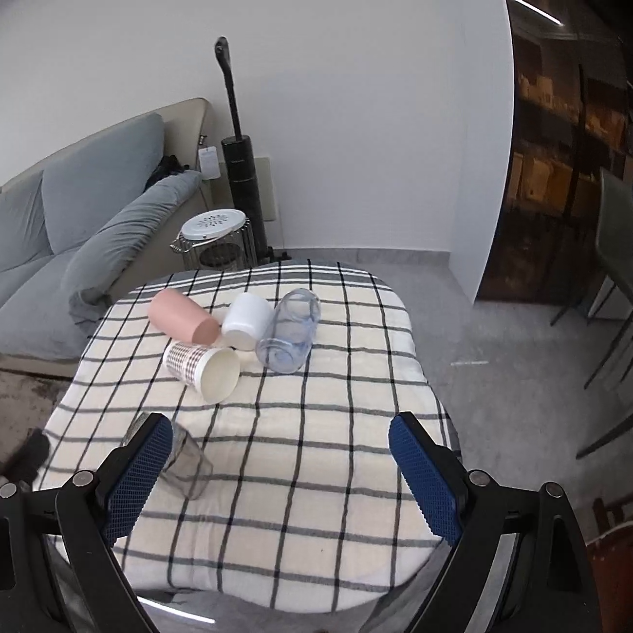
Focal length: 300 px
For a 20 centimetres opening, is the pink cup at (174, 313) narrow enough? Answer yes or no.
Yes
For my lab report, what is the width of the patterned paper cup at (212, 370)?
5.7 centimetres
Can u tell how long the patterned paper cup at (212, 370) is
9.8 centimetres
